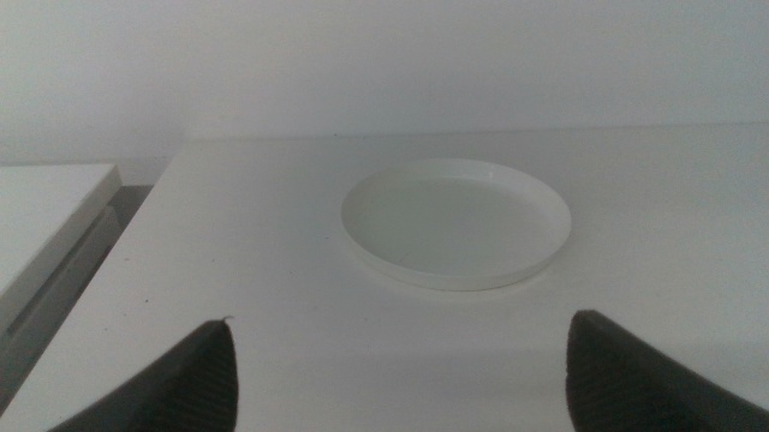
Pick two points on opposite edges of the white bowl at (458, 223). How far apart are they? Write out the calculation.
Real span ≈ 17.9 cm
Edges: (343, 224), (570, 224)
Span in the image = 570 - 343 = 227 px
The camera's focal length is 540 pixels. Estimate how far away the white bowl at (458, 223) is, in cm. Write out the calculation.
Depth = focal length × real span / span in the image = 540 × 17.9 / 227 = 42.6 cm
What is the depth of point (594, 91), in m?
0.61
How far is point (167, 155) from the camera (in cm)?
62.6
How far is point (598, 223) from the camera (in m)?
0.46
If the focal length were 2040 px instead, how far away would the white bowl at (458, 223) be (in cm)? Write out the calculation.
Depth = focal length × real span / span in the image = 2040 × 17.9 / 227 = 160.9 cm
